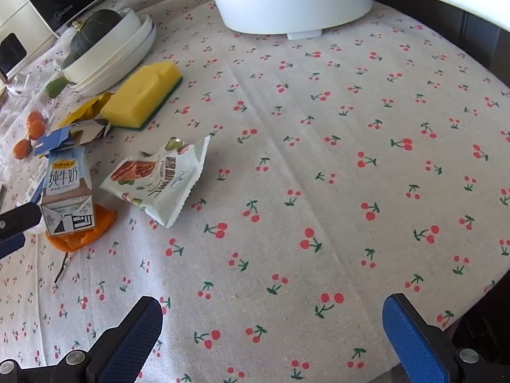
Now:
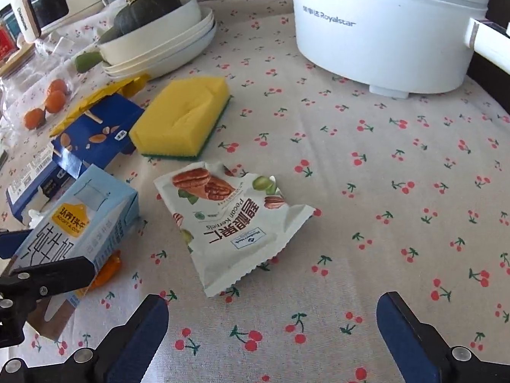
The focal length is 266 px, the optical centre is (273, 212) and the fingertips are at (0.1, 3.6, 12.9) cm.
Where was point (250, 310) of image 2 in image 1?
[215, 209]
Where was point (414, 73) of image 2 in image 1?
[318, 11]
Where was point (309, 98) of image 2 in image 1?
[239, 58]
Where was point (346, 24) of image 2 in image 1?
out of view
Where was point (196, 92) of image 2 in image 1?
[146, 78]
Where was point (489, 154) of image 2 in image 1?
[401, 56]
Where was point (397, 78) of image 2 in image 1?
[305, 19]
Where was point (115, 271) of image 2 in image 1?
[112, 220]
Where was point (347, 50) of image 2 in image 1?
[257, 11]
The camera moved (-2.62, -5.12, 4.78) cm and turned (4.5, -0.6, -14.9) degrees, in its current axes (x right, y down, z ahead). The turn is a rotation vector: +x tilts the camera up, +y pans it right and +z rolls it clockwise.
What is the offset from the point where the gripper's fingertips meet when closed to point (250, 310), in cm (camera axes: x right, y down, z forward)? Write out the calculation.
In image 1: (215, 209)
Lens distortion: small
With the camera's turn undone = (215, 209) rotated by (-4.5, 0.6, 14.9) degrees = (218, 215)
Disparity in y = 215 - 310 = -95 px
Pixels from centre = 215 - 212 = 3 px
Depth = (focal length * move down - pixels from centre * move ahead) / disparity = (266 * (-5.12) - 3 * 4.78) / (-95) = (-1361.92 - 14.34) / (-95) = -1376.26 / (-95) = 14.5 cm
Right of the camera ≈ -1.3 cm
Down from the camera ≈ 5.6 cm
Offset = (right, down, depth) - fingertips = (-1.3, 5.6, 14.5) - (0.1, 3.6, 12.9) = (-1.4, 2.0, 1.6) cm
Between the fingers? no
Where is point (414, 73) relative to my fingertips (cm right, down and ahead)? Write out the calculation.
In image 1: (318, 11)
Lens distortion: too large to triangulate
Depth ≈ 18.8 cm
Right of the camera ≈ 12.6 cm
Down from the camera ≈ -12.4 cm
Offset = (right, down, depth) - fingertips = (12.6, -12.4, 18.8) - (0.1, 3.6, 12.9) = (12.5, -16.0, 5.9) cm
Between the fingers? no
